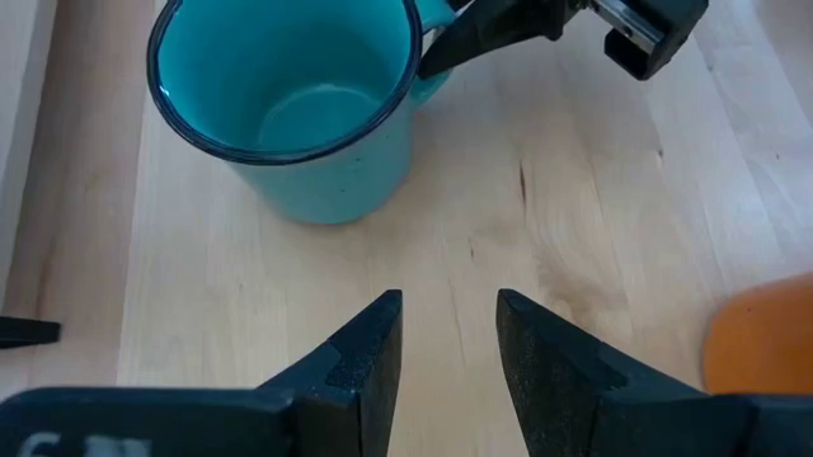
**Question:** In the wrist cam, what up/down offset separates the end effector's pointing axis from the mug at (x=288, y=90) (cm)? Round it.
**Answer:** up: 5 cm

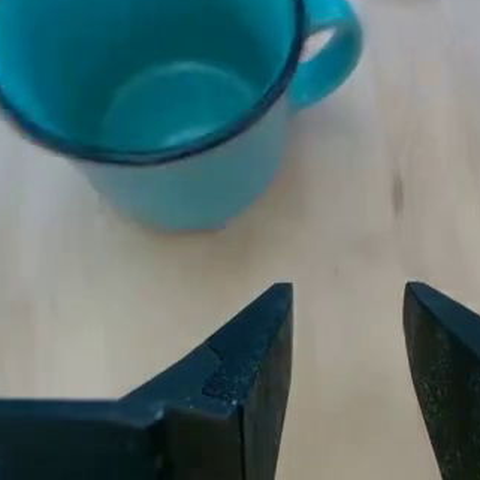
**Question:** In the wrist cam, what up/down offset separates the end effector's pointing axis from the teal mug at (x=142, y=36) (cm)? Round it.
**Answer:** up: 6 cm

